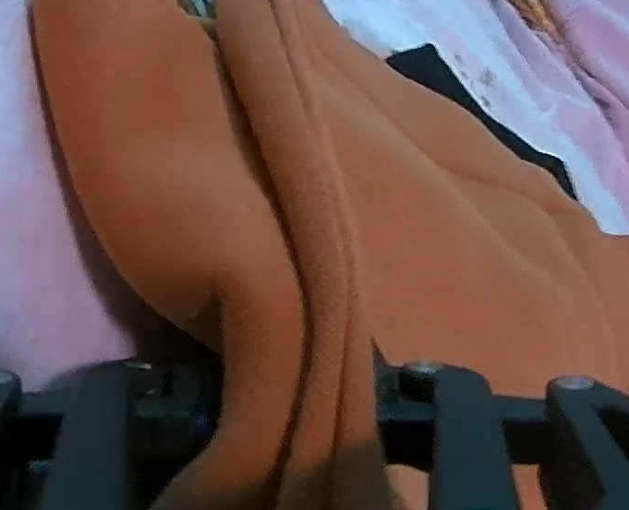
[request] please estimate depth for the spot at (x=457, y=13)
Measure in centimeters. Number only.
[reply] 53.4
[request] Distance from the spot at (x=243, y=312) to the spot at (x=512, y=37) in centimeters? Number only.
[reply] 66.7
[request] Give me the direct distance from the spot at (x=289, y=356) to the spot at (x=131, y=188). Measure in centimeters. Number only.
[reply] 4.1
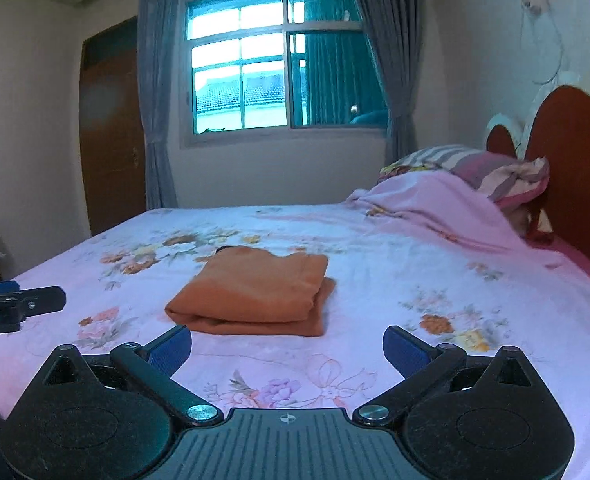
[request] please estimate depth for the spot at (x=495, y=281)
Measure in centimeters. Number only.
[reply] 54.9
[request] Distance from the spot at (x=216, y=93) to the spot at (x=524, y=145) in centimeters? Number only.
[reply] 214.1
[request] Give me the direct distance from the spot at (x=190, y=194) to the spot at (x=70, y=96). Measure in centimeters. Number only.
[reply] 175.9
